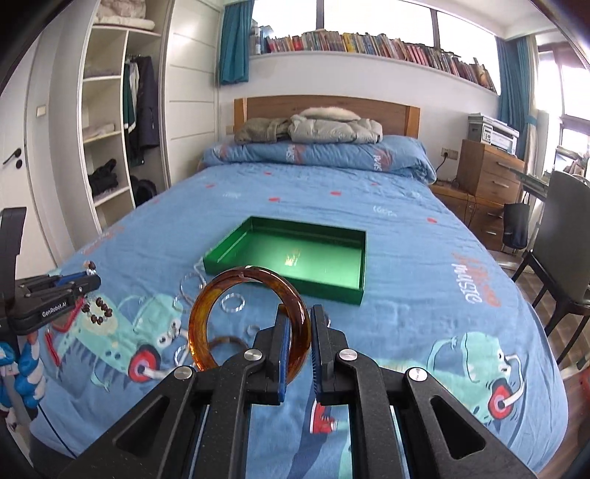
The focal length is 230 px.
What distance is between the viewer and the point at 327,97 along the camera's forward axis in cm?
149.9

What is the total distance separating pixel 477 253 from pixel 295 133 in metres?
1.20

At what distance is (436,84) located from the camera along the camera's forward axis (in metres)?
1.25

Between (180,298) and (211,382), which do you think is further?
(180,298)

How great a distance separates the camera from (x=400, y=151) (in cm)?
124.3

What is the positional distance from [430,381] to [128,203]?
5.431 feet

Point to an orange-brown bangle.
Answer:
(250,317)

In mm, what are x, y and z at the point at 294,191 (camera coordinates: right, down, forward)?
(-23, -243, 891)

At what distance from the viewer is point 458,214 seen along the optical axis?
1.40m

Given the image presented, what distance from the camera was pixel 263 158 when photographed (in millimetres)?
1373

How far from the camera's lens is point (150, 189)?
1395 millimetres

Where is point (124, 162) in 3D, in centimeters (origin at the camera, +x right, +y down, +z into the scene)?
(-109.6, -55.8, 102.1)

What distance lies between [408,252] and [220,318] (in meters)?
0.44

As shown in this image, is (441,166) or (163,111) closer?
(163,111)

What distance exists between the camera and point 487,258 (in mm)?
509

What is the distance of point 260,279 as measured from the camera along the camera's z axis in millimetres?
126

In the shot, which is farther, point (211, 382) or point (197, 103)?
point (197, 103)

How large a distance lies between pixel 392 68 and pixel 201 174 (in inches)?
66.75
